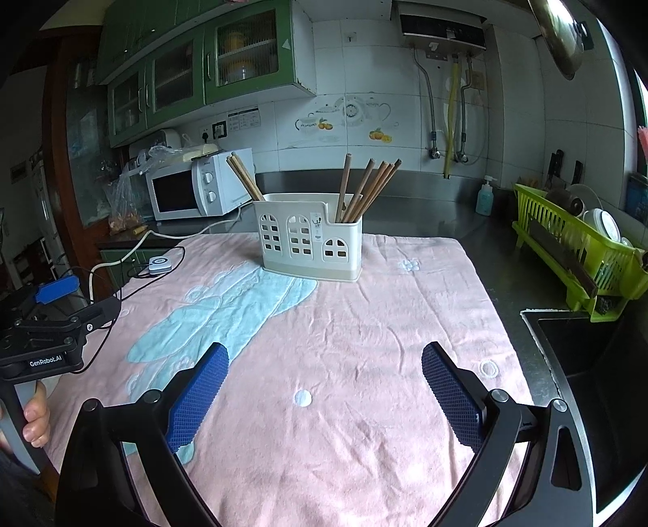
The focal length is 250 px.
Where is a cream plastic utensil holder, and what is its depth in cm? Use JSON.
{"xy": [302, 242], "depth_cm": 43.2}
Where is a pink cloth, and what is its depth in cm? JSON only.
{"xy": [374, 453], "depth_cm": 18.8}
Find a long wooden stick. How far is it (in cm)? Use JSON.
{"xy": [340, 202], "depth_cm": 37.5}
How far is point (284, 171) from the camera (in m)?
1.11
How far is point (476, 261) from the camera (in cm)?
51.6
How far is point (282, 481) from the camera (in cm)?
16.7
